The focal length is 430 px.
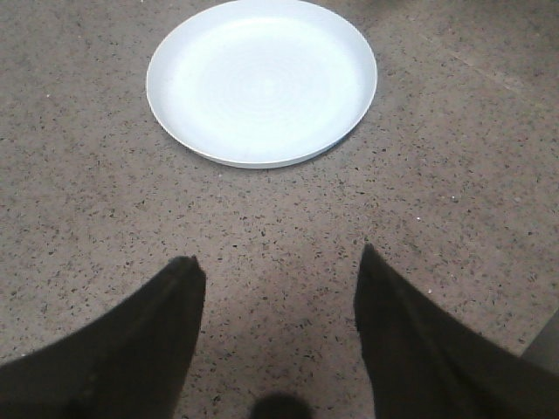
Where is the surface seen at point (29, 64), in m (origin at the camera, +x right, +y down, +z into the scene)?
(-0.227, -0.114, 0.390)

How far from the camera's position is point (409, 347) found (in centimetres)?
8.6

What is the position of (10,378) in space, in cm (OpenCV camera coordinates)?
(-4.0, 2.8, 6.4)

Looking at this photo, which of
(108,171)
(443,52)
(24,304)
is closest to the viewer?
(24,304)

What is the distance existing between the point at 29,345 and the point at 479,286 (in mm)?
275

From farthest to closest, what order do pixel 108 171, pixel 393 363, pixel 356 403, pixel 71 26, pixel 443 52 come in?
pixel 71 26 → pixel 443 52 → pixel 108 171 → pixel 356 403 → pixel 393 363

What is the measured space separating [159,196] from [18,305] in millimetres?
110

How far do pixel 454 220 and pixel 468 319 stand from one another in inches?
2.60

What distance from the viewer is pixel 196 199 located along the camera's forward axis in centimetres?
30.8

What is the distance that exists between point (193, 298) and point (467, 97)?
310 mm

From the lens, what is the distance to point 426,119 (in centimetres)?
33.8

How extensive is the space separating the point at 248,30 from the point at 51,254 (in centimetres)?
25.0

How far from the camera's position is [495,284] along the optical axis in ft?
0.88

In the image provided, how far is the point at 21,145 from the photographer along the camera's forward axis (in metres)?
0.34

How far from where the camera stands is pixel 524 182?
304 millimetres

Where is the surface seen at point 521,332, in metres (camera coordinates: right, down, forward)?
(0.140, 0.083, 0.251)

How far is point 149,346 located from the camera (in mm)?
86

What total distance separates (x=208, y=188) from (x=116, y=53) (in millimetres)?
175

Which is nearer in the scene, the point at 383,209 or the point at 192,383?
the point at 192,383

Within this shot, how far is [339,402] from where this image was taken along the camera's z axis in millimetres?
236

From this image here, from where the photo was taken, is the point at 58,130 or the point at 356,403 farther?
the point at 58,130

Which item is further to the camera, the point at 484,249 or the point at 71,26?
the point at 71,26

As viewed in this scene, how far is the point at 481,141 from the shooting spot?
1.063ft
